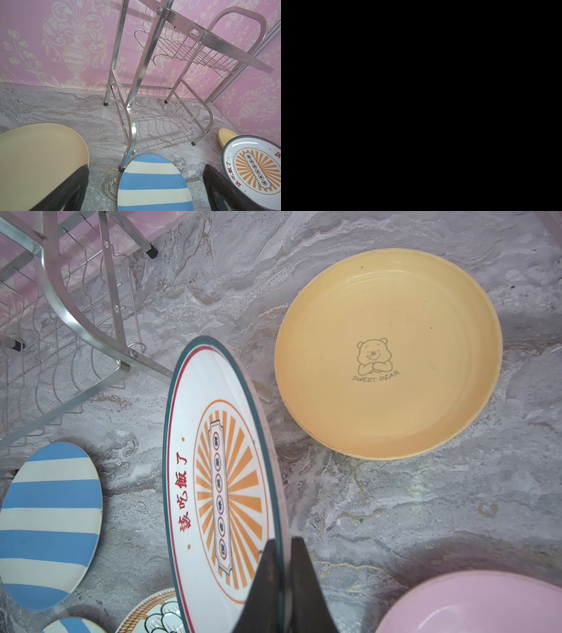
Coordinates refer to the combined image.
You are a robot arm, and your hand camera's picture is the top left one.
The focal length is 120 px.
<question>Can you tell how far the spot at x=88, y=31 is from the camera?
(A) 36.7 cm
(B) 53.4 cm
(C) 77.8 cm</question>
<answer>(A) 36.7 cm</answer>
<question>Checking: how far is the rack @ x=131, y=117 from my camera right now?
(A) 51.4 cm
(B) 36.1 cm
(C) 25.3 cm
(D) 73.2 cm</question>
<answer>(C) 25.3 cm</answer>
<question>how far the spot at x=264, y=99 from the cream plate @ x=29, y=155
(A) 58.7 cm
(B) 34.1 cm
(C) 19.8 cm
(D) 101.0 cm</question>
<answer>(D) 101.0 cm</answer>
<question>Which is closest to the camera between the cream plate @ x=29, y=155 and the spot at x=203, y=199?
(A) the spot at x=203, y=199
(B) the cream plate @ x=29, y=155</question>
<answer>(B) the cream plate @ x=29, y=155</answer>
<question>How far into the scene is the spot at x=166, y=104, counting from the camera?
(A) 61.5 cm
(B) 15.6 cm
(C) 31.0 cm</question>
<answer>(A) 61.5 cm</answer>
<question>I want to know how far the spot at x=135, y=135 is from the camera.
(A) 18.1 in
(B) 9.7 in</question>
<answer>(B) 9.7 in</answer>
